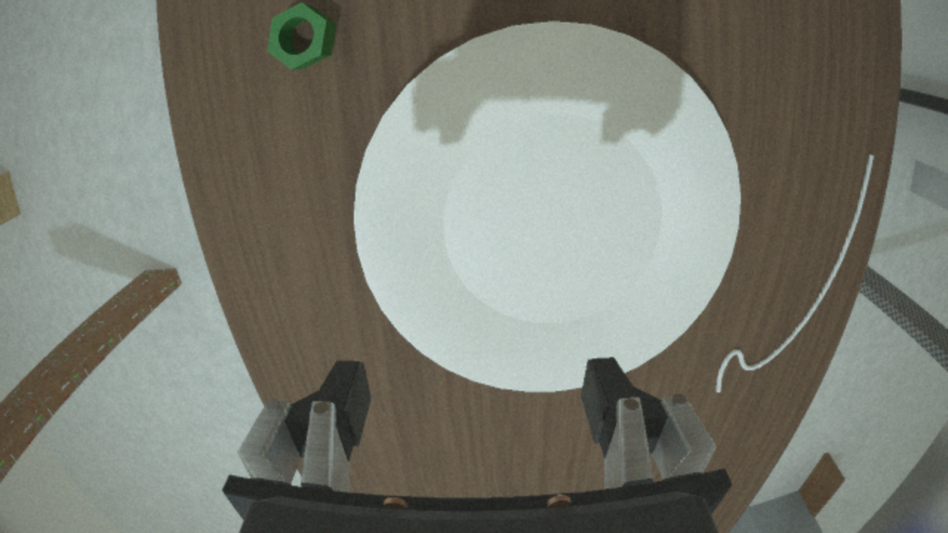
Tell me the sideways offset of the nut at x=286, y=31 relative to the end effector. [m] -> left 0.102 meters
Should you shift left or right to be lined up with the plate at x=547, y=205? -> right
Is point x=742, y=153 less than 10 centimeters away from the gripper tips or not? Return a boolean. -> false
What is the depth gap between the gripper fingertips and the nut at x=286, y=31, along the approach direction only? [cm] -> roughly 12.3 centimeters
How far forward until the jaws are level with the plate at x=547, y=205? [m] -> roughly 0.125 meters
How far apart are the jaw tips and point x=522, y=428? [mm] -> roughly 217 millimeters
